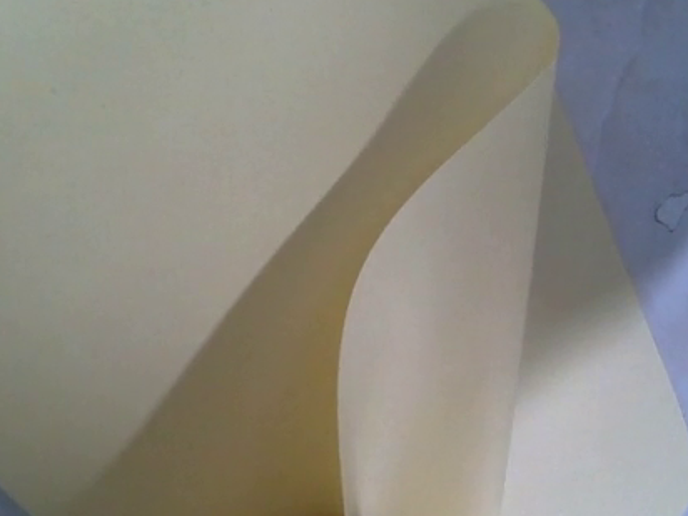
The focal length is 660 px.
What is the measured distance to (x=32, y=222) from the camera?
0.233 feet

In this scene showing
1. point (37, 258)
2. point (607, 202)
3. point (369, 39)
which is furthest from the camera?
point (607, 202)

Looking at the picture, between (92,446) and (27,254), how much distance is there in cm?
2.3

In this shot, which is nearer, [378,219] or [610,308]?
[378,219]

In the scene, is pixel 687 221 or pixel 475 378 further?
pixel 687 221

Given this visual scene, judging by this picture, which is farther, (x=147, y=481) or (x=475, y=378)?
(x=475, y=378)

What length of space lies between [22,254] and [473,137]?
0.07 meters

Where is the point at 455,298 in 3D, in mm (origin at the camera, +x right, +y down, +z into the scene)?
(17, 6, 102)

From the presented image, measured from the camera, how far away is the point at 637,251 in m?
0.13

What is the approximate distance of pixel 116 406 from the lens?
0.248ft

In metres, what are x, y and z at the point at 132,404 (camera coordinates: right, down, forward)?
(-0.025, 0.017, 0.077)

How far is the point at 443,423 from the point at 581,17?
7.3cm

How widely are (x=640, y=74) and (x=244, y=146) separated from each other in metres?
0.08

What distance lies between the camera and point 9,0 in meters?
0.07

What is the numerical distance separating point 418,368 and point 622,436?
0.179 feet

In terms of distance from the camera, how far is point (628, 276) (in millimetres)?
125

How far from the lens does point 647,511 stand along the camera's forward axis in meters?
0.13

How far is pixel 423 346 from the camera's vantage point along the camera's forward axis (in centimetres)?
9.9

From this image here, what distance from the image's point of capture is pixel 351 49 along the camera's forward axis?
0.299 ft

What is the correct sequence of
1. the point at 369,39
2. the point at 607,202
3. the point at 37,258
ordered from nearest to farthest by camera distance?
the point at 37,258
the point at 369,39
the point at 607,202

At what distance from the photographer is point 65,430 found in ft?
0.24

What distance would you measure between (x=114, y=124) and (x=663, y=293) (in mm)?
109

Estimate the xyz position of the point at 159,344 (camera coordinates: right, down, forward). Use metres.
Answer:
(-0.022, 0.010, 0.078)
